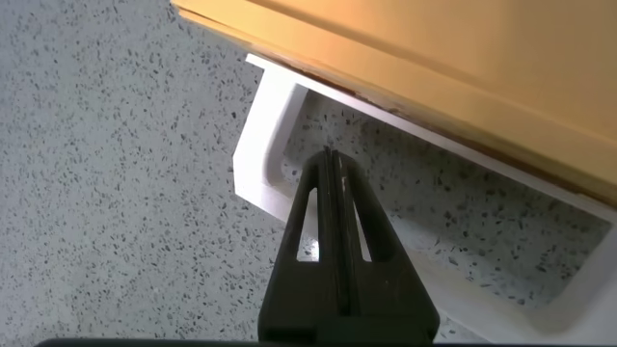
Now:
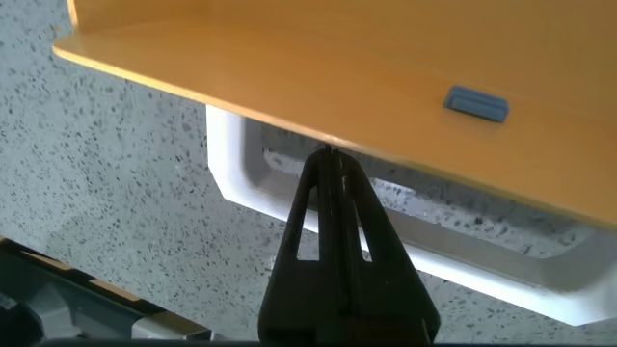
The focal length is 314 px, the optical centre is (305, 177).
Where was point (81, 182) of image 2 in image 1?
[72, 327]
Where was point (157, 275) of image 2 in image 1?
out of view
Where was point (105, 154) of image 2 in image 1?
[102, 314]
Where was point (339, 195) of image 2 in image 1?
on the gripper
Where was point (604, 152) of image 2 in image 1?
out of view
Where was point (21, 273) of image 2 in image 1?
out of view
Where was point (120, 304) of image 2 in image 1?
out of view
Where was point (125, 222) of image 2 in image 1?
out of view
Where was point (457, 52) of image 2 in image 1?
hidden
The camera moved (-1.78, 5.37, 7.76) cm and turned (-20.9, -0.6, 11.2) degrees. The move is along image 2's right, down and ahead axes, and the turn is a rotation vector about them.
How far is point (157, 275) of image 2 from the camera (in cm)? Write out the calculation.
Same point in image 1: out of view, so can't triangulate
Depth ~ 23.1 cm
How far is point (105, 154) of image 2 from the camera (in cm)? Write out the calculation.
Same point in image 1: (102, 314)
Lens distortion: small
With the camera's turn undone = (102, 314) rotated by (20.9, 0.6, -11.2) degrees = (143, 224)
Disparity in y = 224 - 154 = 70 px
Pixels from centre = 224 - 177 = 47 px
Depth = (focal length * move down - pixels from centre * move ahead) / disparity = (314 * 5.37 - 47 * 7.76) / 70 = (1686.18 - 364.72) / 70 = 1321.46 / 70 = 18.9 cm
